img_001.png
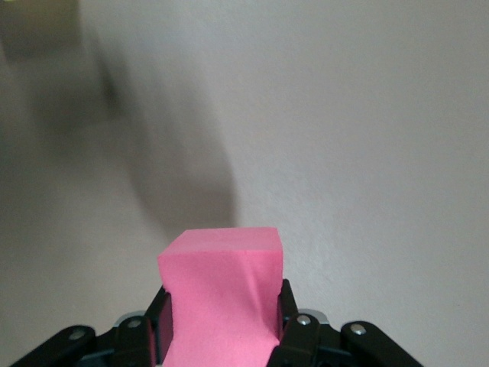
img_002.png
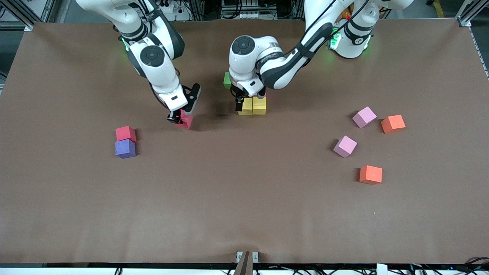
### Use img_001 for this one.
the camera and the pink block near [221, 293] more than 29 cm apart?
no

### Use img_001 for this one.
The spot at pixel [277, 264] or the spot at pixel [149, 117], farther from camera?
the spot at pixel [149, 117]

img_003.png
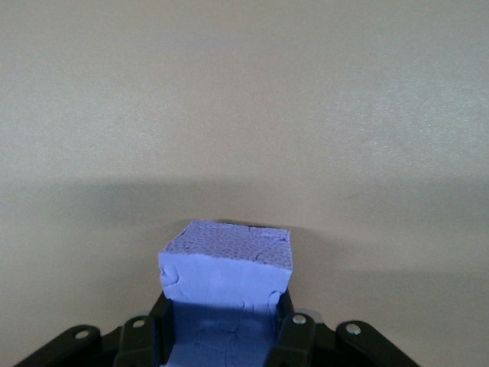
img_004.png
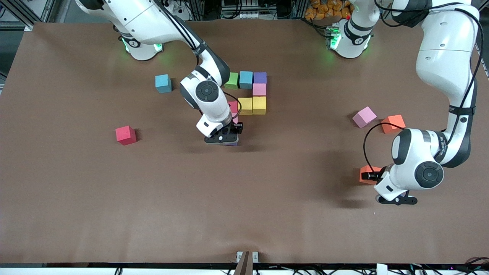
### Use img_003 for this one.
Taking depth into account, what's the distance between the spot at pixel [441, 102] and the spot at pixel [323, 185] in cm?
9 cm

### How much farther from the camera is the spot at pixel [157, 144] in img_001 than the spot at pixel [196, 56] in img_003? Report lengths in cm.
5 cm

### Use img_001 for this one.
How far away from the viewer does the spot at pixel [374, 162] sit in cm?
27 cm

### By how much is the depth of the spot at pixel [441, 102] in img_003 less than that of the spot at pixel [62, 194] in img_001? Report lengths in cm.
7 cm

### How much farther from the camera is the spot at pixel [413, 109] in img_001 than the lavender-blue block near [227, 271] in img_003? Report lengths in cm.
14 cm

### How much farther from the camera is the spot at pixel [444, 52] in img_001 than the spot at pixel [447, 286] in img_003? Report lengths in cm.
8 cm

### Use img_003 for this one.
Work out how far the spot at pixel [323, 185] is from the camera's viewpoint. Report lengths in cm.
20 cm

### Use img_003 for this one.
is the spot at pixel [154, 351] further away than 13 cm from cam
no

